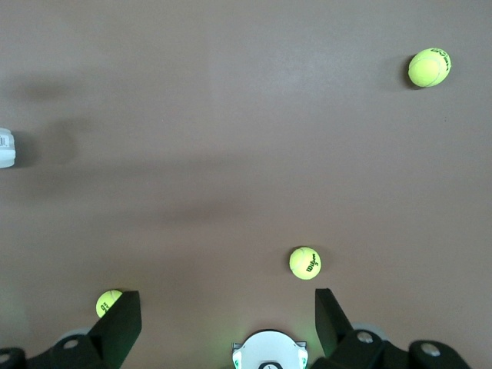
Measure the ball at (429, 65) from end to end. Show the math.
Real size ≈ 6.5 cm
Edges: (429, 48), (429, 86)
Apparent size = 86 - 48 = 38 px
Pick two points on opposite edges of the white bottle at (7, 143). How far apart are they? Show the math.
Real size ≈ 7.3 cm
Edges: (7, 130), (7, 167)
Apparent size = 167 - 130 = 37 px
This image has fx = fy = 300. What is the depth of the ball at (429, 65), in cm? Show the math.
Distance = focal length × real size / apparent size = 300 × 6.5 / 38 = 51.3 cm
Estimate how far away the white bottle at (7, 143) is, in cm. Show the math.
Distance = focal length × real size / apparent size = 300 × 7.3 / 37 = 59.2 cm
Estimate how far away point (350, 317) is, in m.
0.73
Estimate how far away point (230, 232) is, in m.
0.68
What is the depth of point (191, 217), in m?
0.67
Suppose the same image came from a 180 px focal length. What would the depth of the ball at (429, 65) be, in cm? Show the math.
Distance = focal length × real size / apparent size = 180 × 6.5 / 38 = 30.8 cm
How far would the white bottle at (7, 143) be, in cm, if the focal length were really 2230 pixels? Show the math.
Distance = focal length × real size / apparent size = 2230 × 7.3 / 37 = 440.0 cm
